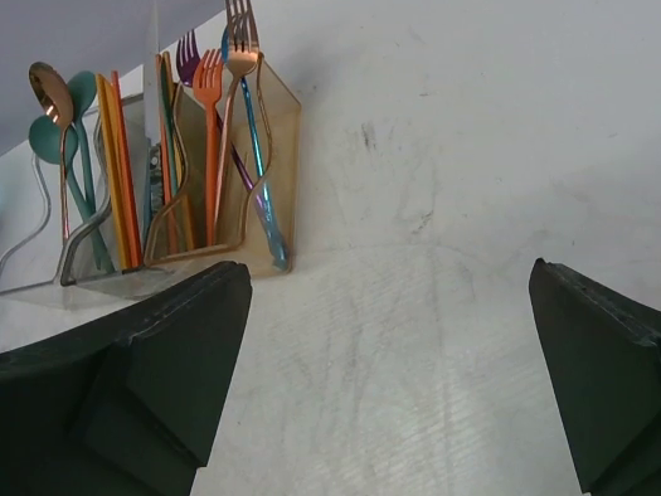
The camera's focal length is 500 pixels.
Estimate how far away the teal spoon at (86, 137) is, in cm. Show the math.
True size ≈ 12.2 cm
Endpoints: (80, 72), (94, 211)
Size in the image = √((94 - 80)² + (211 - 72)²) = 140 px
Distance = focal length · true size / size in the image = 500 · 12.2 / 140 = 43.6 cm
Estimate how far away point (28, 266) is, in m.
0.48
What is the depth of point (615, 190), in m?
0.29
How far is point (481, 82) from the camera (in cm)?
36.3
